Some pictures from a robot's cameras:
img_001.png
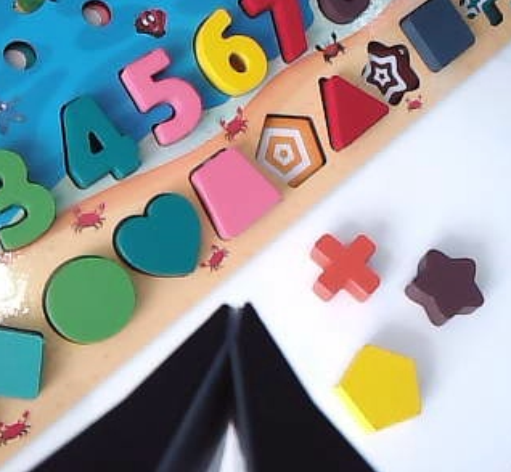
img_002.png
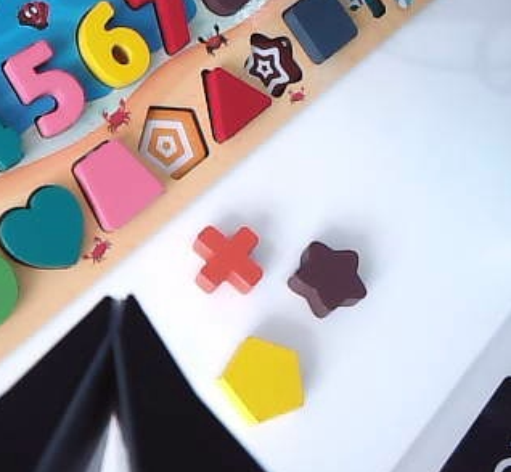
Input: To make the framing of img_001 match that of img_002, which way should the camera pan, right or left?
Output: right
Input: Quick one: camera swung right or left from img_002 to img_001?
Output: left
